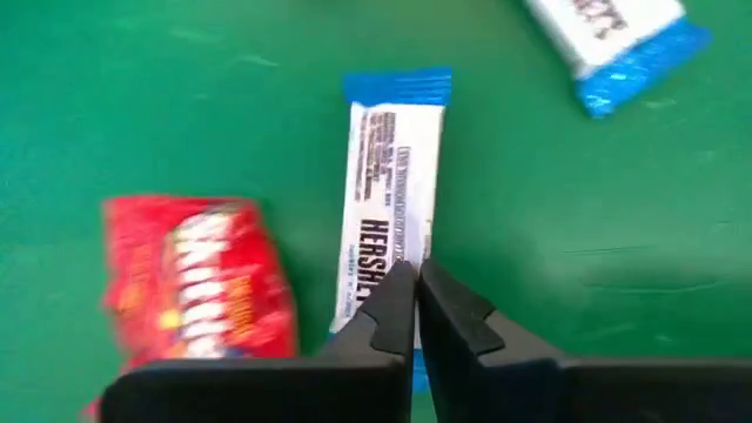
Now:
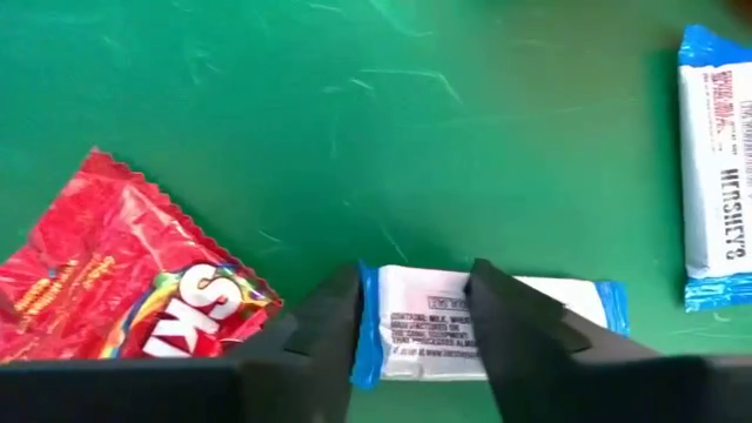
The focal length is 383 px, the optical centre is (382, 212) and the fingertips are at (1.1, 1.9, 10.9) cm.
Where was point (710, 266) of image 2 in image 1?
[585, 57]
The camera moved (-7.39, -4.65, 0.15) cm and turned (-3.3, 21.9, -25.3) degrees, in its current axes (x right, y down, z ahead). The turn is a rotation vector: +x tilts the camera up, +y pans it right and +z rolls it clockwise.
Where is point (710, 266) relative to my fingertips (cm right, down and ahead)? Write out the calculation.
In image 1: (585, 57)
Lens distortion: small
With the camera's turn undone = (585, 57) rotated by (3.3, -21.9, 25.3) degrees = (472, 115)
Shift in x = 472 - 710 = -238 px
Pixels from centre = 472 - 382 = 90 px
Depth = (focal length * move right - pixels from centre * move ahead) / shift = (383 * (-7.39) - 90 * 0.15) / (-238) = (-2830.37 - 13.5) / (-238) = -2843.87 / (-238) = 11.9 cm
Right of the camera = (x - centre x) * depth / focal length = (710 - 382) * 11.9 / 383 = 10.2 cm
Down from the camera = (y - centre y) * depth / focal length = (266 - 212) * 11.9 / 383 = 1.7 cm
Offset = (right, down, depth) - fingertips = (10.2, 1.7, 11.9) - (1.1, 1.9, 10.9) = (9.1, -0.2, 1.0) cm
Between the fingers? no
